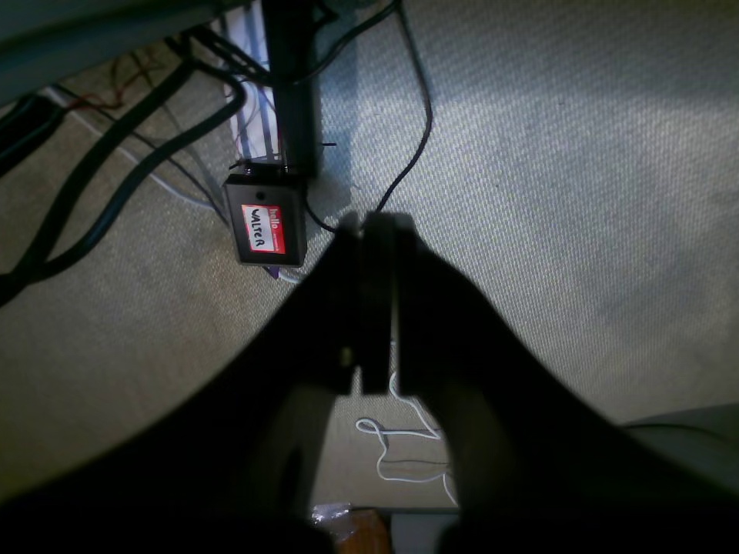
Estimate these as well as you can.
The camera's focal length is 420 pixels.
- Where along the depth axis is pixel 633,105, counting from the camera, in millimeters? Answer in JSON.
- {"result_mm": 507}
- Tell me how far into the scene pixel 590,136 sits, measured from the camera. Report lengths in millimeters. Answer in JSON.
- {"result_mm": 532}
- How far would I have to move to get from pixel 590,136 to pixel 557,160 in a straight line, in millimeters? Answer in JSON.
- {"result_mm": 47}
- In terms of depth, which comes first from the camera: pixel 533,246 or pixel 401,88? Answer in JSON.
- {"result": "pixel 401,88"}
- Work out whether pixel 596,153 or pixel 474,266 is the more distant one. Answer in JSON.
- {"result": "pixel 474,266"}
